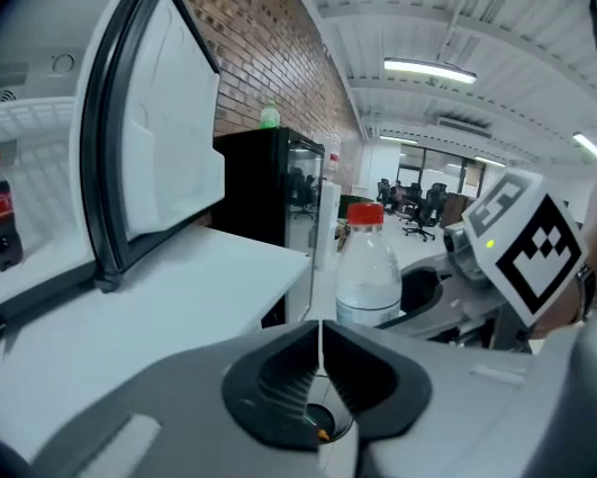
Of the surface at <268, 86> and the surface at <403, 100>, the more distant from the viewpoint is the surface at <403, 100>.
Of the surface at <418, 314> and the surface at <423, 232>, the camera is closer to the surface at <418, 314>.
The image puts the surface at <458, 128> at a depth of two hundred forty centimetres.
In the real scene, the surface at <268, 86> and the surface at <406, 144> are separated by four hundred ninety-seven centimetres, point to point.
